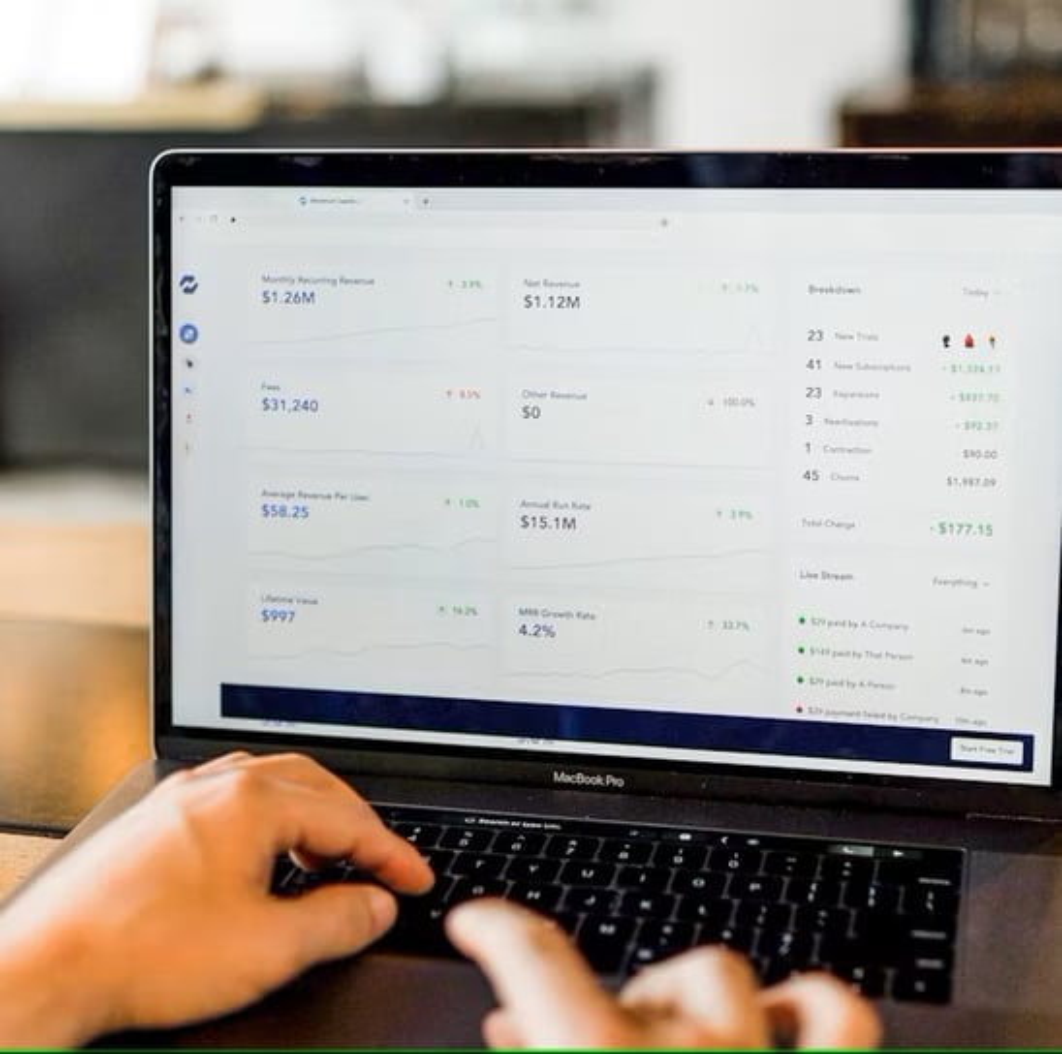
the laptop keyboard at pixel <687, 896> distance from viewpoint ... 1.023m
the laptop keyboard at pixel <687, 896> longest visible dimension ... 0.255m
